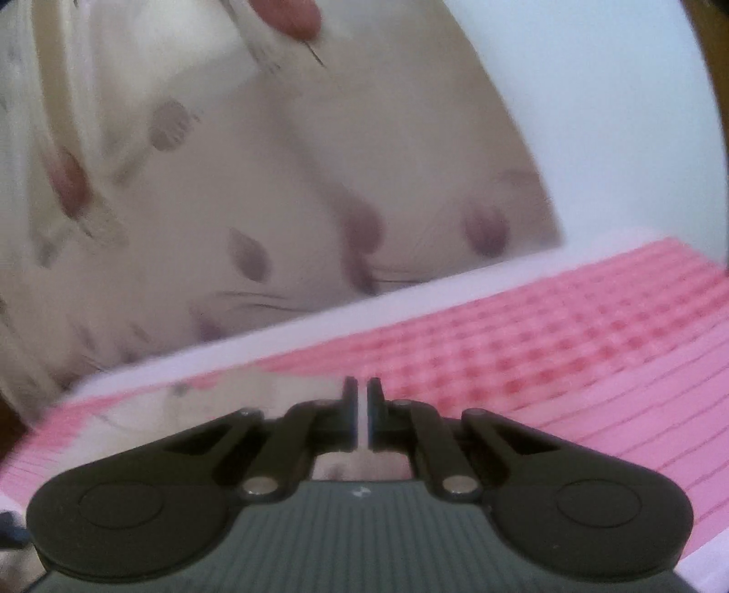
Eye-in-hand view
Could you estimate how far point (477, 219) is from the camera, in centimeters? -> About 37 centimeters.
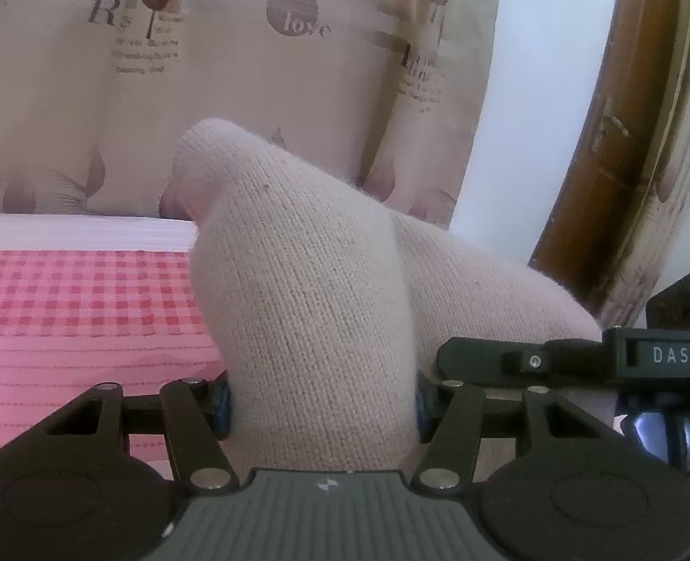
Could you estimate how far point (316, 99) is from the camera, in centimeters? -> About 53 centimeters.
